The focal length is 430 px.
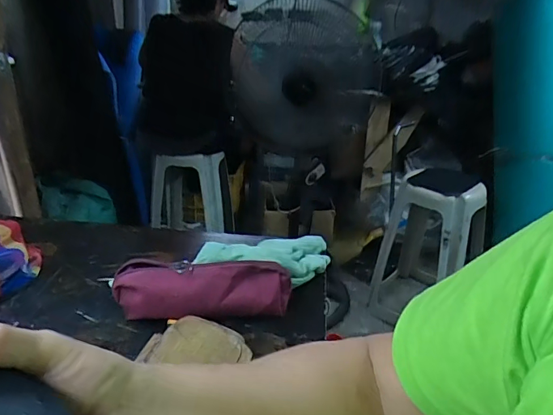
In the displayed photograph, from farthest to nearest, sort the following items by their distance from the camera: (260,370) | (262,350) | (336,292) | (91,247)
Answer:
(336,292)
(91,247)
(262,350)
(260,370)

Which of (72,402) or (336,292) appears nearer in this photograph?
(72,402)

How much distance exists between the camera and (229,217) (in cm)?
215.0

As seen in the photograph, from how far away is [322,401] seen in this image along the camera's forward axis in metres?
0.313

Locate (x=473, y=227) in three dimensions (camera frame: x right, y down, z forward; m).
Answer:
(0.626, 0.064, 1.382)

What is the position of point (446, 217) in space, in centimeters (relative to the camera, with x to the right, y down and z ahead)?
(52.0, 3.0, 132.7)

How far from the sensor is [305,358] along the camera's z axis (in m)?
0.336

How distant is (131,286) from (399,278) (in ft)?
4.755

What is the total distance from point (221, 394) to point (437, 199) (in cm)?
122.8

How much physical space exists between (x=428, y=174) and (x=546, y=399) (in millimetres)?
1315

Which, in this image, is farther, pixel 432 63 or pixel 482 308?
pixel 432 63

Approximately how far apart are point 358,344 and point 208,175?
1578 millimetres

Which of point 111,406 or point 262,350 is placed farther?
point 262,350

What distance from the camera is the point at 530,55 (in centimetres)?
157.3

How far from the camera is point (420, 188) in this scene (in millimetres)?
1390

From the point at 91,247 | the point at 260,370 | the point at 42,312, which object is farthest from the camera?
the point at 91,247

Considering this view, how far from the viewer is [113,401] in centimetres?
24.6

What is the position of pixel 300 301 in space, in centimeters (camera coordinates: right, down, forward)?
(3.3, 13.3, 61.8)

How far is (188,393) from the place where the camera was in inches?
10.65

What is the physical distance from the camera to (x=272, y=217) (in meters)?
1.960

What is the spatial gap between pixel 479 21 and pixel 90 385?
1791 mm

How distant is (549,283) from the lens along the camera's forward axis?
20.8 cm

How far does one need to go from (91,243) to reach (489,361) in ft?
2.188
